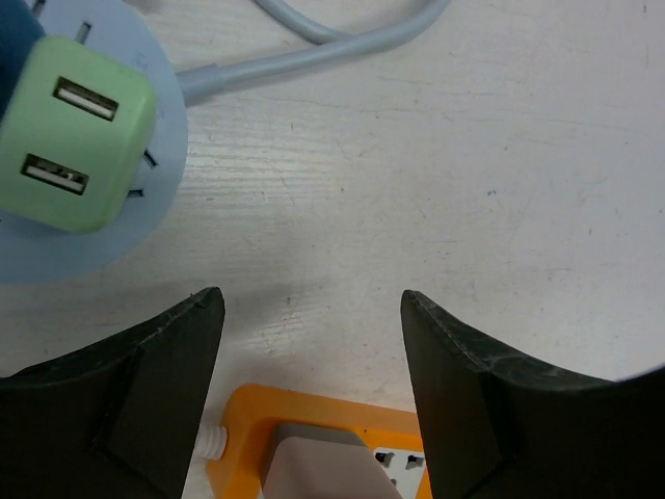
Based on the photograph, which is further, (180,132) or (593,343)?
(593,343)

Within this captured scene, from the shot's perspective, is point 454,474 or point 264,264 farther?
point 264,264

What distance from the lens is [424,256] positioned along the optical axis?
0.733 ft

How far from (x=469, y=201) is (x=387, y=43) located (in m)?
0.10

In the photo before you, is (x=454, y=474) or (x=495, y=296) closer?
(x=454, y=474)

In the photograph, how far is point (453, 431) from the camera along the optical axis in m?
0.09

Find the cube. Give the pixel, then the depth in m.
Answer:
(73,134), 0.089 m

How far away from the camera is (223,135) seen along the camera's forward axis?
17.4 centimetres

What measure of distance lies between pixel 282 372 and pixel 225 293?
0.05 m

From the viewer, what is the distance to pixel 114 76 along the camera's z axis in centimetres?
9.1

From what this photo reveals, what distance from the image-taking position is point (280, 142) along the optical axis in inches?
7.24

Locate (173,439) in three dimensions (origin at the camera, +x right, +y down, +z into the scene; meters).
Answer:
(-0.039, 0.048, 0.105)

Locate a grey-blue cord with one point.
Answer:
(312, 54)

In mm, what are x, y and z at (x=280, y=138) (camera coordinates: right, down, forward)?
(-20, -52, 184)

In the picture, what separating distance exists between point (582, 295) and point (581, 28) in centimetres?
17.4

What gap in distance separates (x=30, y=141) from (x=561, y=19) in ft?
0.94

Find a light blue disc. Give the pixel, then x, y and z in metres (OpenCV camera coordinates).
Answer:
[135,219], at (-0.064, -0.011, 0.137)

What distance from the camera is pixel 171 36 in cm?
16.1

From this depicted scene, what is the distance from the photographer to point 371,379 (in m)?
0.22

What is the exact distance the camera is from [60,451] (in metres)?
0.06
